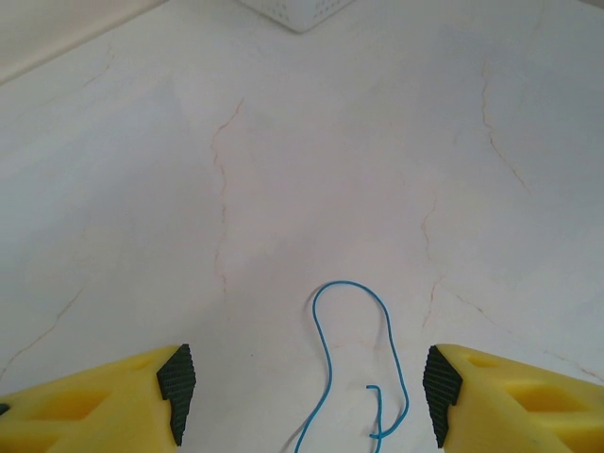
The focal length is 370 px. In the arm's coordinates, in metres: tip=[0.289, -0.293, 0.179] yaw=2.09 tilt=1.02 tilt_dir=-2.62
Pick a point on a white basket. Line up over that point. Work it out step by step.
White basket: pixel (303, 19)
Spot straight below the gripper: (311, 423)
Offset right in the picture ≈ -0.003 m
Offset up in the picture ≈ 0.397 m
Picture right, in the arm's axes = (cos(yaw), sin(yaw)) = (cos(2.09), sin(2.09)) = (-0.496, 0.868)
Picture up, in the arm's axes = (-sin(yaw), cos(yaw)) = (-0.868, -0.496)
Move = offset right × picture right + offset up × picture up = -0.003 × (-0.496, 0.868) + 0.397 × (-0.868, -0.496) = (-0.343, -0.200) m
Goal = tip + move = (0.289, -0.293) + (-0.343, -0.200) = (-0.054, -0.493) m
Distance to move = √((-0.343)² + (-0.200)²) = 0.397 m
Already lined up (within 0.02 m)? 0.397 ≥ 0.02, so no
